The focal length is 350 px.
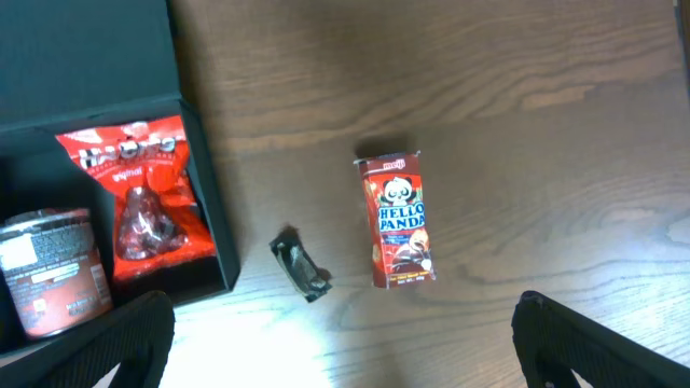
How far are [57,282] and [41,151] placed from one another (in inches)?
5.61

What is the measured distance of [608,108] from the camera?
48.1 cm

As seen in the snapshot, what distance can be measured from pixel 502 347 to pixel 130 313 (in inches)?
19.30

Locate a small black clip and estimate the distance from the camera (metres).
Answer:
(300, 266), 0.390 metres

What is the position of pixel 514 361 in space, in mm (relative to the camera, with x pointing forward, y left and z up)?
(459, -229, -224)

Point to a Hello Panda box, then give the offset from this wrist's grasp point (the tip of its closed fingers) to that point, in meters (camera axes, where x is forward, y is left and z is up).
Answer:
(396, 221), offset (0.284, -0.059, 0.003)

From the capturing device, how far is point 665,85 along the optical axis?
497 mm

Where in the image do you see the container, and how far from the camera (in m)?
[77,55], 0.309 m

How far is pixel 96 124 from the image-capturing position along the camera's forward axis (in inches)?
12.26

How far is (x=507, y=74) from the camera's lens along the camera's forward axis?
0.452 meters

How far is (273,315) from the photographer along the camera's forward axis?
403mm

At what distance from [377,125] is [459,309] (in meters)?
0.254

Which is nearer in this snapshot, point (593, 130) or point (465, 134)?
point (465, 134)

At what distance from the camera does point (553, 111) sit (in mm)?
465

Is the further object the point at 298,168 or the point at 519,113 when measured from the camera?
the point at 519,113

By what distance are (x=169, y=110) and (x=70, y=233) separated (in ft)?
0.471

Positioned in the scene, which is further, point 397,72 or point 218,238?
point 397,72

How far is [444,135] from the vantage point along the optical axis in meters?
0.438

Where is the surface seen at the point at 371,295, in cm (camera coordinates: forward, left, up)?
(42.3, -3.6, -12.5)

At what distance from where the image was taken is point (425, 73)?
17.01 inches
